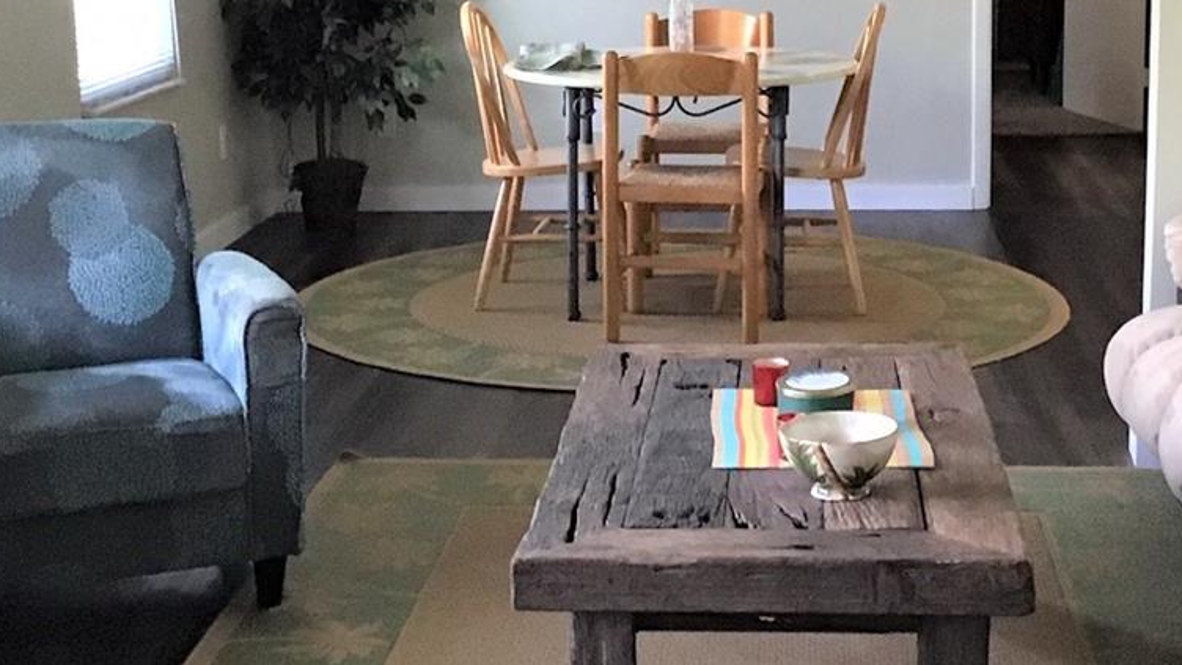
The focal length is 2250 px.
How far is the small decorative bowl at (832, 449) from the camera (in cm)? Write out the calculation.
Opposite edges: (782, 443), (899, 443)
Physical size ≈ 18.1 cm
Size in pixels = 899 − 782 = 117 px
Depth = focal length × physical size ÷ size in pixels = 2250 × 18.1 ÷ 117 = 348.1 cm
